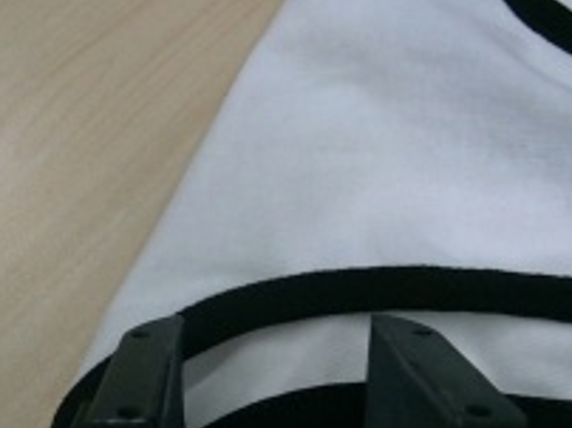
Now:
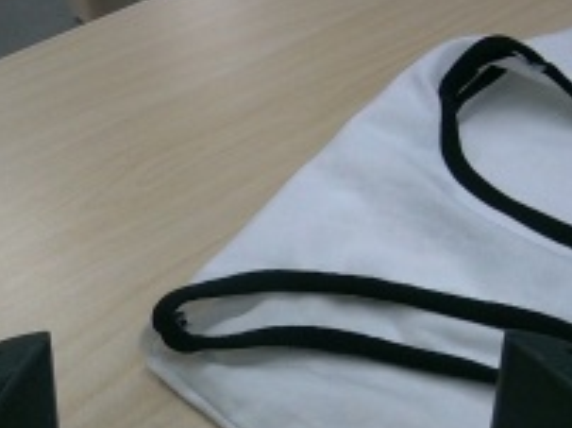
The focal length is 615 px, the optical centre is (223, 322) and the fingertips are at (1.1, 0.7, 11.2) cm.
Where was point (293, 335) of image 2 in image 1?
[302, 418]
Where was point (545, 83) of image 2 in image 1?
out of view
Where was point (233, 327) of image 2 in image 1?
[201, 413]
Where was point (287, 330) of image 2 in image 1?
[289, 404]
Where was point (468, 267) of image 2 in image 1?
out of view
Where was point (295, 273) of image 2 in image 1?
[284, 284]
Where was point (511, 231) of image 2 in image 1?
out of view
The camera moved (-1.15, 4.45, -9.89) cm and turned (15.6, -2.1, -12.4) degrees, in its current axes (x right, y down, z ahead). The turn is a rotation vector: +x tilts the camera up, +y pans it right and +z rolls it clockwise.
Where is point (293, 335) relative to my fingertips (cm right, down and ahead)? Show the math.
In image 1: (302, 418)
Lens distortion: small
Without the rotation = (302, 418) rotated by (-15.6, 2.1, 12.4) degrees = (289, 621)
Shift in y = 621 - 335 = 286 px
Pixels from centre = 621 - 322 = 299 px
Depth = (focal length · move down - pixels from centre · move ahead) / shift = (615 · 4.45 - 299 · (-9.89)) / 286 = (2736.75 - (-2957.11)) / 286 = 5693.86 / 286 = 19.9 cm
Right of the camera = (x - centre x) · depth / focal length = (293 - 223) · 19.9 / 615 = 2.3 cm
Down from the camera = (y - centre y) · depth / focal length = (335 - 322) · 19.9 / 615 = 0.4 cm
From the fingertips = (right, down, depth) - fingertips = (2.3, 0.4, 19.9) - (1.1, 0.7, 11.2) = (1.2, -0.3, 8.7) cm
Between the fingers? no
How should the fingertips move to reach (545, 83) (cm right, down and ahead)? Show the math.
In image 1: out of view, so can't triangulate
Depth ≈ 25.1 cm
Right of the camera ≈ 13.3 cm
Down from the camera ≈ -9.8 cm
From the fingertips = (right, down, depth) - fingertips = (13.3, -9.8, 25.1) - (1.1, 0.7, 11.2) = (12.2, -10.5, 13.9) cm
Between the fingers? no
